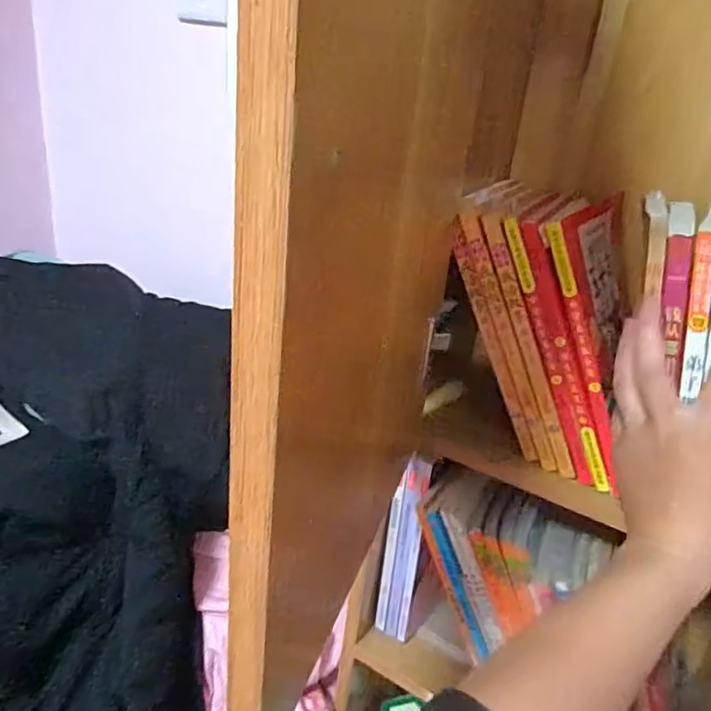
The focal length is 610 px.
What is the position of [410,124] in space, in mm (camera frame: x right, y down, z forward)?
(23, -98, 258)

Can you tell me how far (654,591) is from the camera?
326mm

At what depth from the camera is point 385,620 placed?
24.35 inches

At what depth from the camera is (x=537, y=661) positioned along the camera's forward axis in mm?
308

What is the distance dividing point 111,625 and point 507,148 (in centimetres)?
57.6

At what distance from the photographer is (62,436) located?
0.59 metres

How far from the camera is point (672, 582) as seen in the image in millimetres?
330

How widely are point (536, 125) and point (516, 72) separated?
1.86 inches

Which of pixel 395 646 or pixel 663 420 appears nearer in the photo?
pixel 663 420

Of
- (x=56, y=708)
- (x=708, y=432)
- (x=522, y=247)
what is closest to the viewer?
(x=708, y=432)

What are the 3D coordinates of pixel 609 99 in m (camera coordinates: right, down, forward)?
(0.210, -0.212, 0.503)

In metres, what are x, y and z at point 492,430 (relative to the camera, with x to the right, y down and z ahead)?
(0.124, 0.068, 0.552)

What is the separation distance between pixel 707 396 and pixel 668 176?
22.7cm

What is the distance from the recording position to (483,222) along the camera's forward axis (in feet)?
1.40

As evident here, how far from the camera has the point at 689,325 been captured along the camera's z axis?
0.39 m

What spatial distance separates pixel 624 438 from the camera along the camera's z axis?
0.40m

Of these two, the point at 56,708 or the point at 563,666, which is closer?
the point at 563,666

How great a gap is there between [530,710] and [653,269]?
26.7 centimetres

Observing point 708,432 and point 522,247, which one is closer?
point 708,432

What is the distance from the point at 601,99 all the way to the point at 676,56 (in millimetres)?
60

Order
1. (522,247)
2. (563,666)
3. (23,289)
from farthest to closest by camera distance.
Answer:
(23,289) > (522,247) > (563,666)

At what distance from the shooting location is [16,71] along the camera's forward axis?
873 millimetres

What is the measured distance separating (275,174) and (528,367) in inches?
13.27
